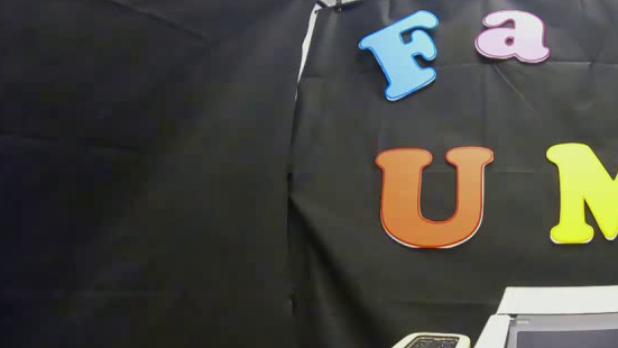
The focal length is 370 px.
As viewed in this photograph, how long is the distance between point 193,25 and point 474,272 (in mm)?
997

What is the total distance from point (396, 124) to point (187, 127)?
54.1cm

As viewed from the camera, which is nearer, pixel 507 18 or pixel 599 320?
pixel 599 320

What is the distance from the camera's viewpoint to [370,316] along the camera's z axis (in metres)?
0.82

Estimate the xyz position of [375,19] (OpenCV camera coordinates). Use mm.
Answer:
(171, -587, 1095)

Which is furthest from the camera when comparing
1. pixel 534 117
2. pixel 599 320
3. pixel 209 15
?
pixel 209 15

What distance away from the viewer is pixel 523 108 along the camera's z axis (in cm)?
78.9

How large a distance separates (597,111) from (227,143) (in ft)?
3.06

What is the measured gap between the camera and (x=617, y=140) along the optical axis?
0.63m

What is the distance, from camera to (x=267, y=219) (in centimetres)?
91.4

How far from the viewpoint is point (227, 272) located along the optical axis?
31.94 inches

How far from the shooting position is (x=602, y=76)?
68.7 centimetres

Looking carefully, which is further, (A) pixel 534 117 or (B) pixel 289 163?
(B) pixel 289 163

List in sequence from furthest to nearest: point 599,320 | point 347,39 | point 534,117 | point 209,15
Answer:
point 347,39 > point 209,15 > point 534,117 > point 599,320

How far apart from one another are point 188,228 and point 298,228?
1.022ft

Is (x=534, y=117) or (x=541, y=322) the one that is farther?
(x=534, y=117)

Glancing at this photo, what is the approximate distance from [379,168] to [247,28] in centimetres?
59.5

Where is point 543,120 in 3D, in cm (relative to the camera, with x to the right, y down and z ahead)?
(56.9, -17.4, 75.2)

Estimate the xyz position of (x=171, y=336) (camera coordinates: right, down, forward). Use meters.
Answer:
(-0.341, 0.369, 0.686)

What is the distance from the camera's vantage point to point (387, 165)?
0.91 metres

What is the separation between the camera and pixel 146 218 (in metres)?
0.72

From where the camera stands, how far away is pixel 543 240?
2.187ft

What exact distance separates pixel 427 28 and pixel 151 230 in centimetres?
97.0
